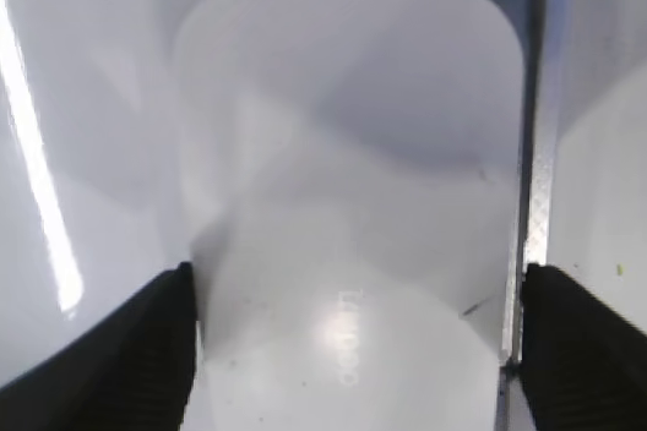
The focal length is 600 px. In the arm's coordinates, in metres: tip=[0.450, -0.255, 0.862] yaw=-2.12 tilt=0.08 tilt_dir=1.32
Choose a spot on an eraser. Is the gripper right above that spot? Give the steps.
Eraser: pixel (349, 205)
Where the gripper would land: (357, 306)
Offset right in the image ~ -0.003 m
Offset up in the image ~ 0.022 m
Image right, in the arm's axes = (cos(yaw), sin(yaw)) = (cos(-2.12), sin(-2.12)) = (-0.522, -0.853)
Image up, in the arm's axes = (-sin(yaw), cos(yaw)) = (0.853, -0.522)
Move = offset right * image right + offset up * image up = -0.003 * (-0.522, -0.853) + 0.022 * (0.853, -0.522) = (0.020, -0.009) m
Goal = tip + move = (0.450, -0.255) + (0.020, -0.009) = (0.470, -0.264) m
Length of the move = sqrt(0.020**2 + (-0.009)**2) = 0.022 m
Lined up (within 0.02 m)? 0.022 >= 0.02, so no
